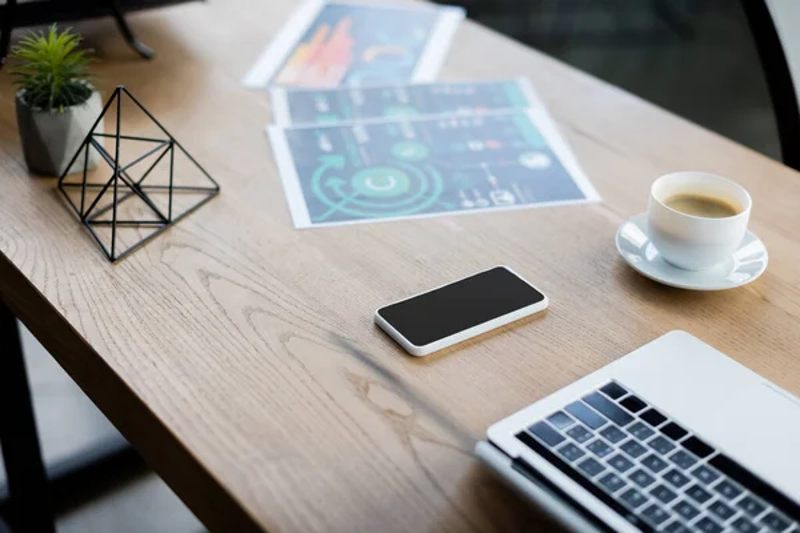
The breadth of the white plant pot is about 0.3 ft.
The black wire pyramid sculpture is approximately 0.5 ft in width.
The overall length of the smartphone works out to 0.4 ft.
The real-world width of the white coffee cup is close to 0.3 ft.
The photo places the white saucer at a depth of 4.0 ft.
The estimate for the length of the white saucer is 0.4 ft.
